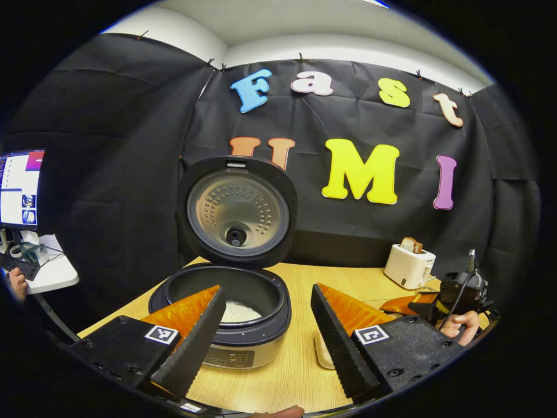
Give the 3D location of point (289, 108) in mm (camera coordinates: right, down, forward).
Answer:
(56, -557, 782)

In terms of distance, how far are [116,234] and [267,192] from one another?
75.9 centimetres

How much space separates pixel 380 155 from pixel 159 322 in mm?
858

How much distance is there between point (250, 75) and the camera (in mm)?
819

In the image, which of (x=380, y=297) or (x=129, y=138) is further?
(x=129, y=138)

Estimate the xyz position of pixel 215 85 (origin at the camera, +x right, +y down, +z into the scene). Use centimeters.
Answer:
(-38.2, -87.1, 85.0)

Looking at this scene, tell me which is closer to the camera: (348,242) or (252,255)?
(252,255)

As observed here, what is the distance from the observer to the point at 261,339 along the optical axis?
6.06 inches

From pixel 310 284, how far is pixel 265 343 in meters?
0.452

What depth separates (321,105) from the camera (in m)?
0.732

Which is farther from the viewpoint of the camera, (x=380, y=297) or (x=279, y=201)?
(x=380, y=297)

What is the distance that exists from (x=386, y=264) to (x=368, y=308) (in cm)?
72.0

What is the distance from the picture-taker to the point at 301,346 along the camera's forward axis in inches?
10.46

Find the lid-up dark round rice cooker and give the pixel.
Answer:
(228, 302)

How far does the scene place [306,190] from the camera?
76.5 cm

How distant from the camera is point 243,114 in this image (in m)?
0.837

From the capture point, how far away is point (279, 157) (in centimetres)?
79.6

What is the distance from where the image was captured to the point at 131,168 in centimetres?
61.3
